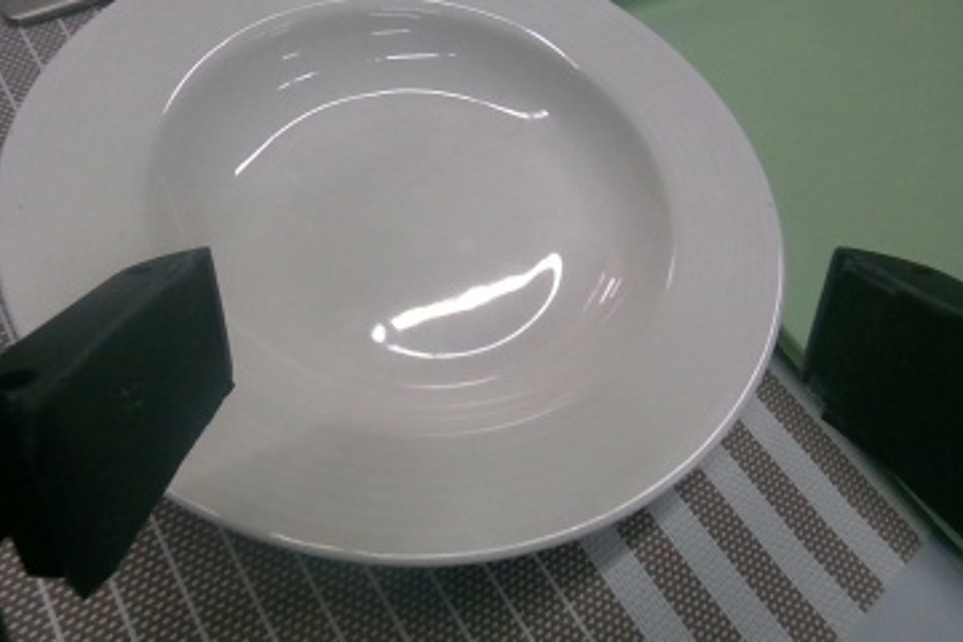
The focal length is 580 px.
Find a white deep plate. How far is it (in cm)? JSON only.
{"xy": [378, 252], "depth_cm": 18.0}
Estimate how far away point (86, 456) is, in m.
0.060
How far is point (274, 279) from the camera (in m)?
0.169
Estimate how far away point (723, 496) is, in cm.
17.0
